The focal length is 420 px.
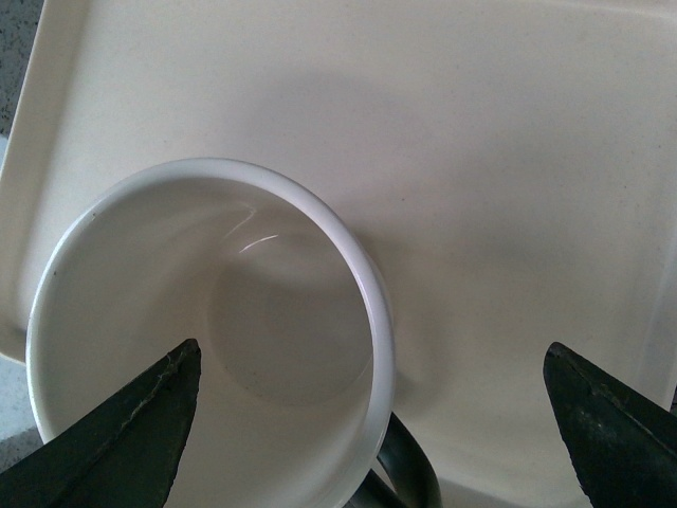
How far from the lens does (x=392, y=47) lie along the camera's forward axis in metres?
0.186

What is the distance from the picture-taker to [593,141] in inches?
6.65

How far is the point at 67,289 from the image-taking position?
0.111 m

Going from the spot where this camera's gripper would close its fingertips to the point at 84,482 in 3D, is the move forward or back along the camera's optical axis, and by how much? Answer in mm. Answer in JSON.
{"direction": "back", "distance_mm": 40}

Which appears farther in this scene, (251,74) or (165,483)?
(251,74)

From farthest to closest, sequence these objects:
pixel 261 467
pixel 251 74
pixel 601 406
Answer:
pixel 251 74 > pixel 261 467 > pixel 601 406

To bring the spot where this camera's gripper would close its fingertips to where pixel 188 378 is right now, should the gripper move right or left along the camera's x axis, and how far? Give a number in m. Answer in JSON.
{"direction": "left", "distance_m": 0.041}

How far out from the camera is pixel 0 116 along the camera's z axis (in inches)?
8.77

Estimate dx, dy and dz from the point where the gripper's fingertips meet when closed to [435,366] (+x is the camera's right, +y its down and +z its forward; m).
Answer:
(0.032, 0.022, 0.072)

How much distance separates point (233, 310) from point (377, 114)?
4.22 inches

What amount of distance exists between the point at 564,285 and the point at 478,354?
44 millimetres

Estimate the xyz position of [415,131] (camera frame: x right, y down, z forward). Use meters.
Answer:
(0.033, -0.055, 0.182)

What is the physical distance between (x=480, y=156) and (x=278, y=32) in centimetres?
11.0

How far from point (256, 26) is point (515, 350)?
18.5 cm

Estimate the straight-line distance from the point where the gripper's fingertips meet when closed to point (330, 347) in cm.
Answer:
8.0

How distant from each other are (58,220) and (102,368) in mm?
125

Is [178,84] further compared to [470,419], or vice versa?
[178,84]

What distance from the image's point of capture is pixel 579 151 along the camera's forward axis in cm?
17.0

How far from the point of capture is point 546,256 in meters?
0.169

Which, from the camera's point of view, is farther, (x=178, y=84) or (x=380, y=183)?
(x=178, y=84)

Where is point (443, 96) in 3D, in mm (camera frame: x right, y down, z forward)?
(45, -70, 180)

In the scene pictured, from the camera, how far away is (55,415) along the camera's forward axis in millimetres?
107

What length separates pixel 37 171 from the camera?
212 mm

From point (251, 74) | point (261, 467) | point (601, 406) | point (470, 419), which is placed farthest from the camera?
point (251, 74)

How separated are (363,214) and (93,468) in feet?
0.456

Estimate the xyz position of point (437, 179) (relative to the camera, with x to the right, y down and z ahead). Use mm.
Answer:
(42, -34, 179)

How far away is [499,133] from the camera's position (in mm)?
175
